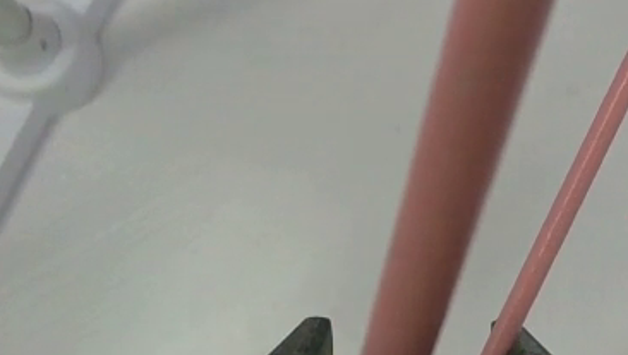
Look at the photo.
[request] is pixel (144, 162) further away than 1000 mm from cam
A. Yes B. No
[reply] B
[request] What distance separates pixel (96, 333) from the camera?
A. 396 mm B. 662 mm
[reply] A
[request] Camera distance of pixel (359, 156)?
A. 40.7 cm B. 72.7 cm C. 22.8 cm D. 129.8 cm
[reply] A
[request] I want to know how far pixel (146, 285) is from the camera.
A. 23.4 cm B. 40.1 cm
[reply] B
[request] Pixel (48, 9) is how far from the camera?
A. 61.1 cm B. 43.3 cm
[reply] B
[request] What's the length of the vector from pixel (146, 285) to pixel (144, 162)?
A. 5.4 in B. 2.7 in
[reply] B
